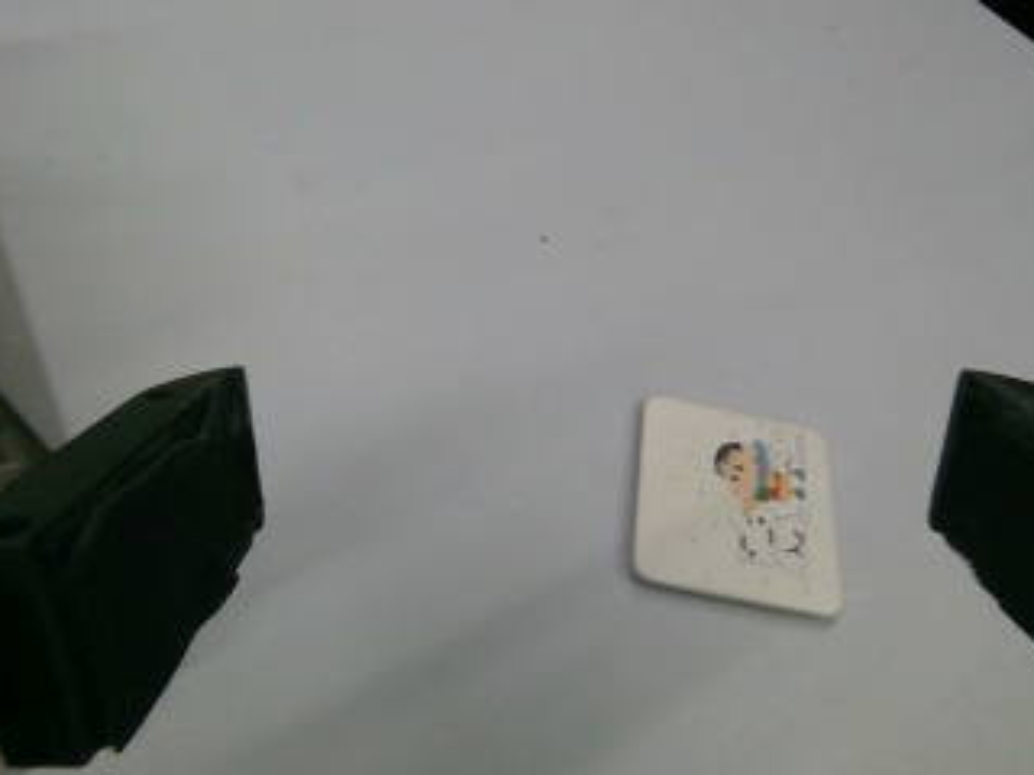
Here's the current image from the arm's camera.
Q1. Give your best guess for how wide the tile is.
A1. 57 millimeters.

Q2. At what distance from the camera does the tile appear?
A2. 192 millimeters.

